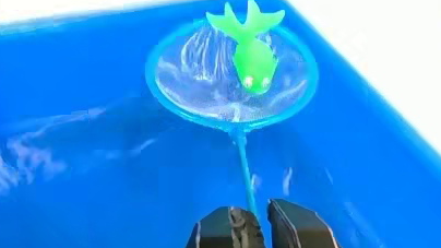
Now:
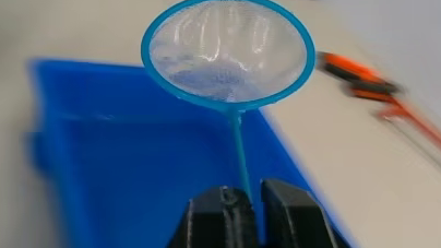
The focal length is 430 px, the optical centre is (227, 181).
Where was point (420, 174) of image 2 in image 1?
out of view
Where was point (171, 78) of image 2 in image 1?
moved
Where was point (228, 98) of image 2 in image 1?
moved
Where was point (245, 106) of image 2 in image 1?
moved
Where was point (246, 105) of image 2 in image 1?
moved
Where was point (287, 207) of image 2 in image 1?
on the gripper
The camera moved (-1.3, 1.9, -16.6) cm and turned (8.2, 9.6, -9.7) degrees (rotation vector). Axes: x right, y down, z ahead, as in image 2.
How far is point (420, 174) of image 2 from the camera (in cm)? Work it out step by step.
Match in image 1: out of view, so can't triangulate
Depth by eye ≈ 62.3 cm
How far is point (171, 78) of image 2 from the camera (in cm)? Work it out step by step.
Match in image 1: it moved, so can't triangulate
Depth by eye ≈ 18.2 cm
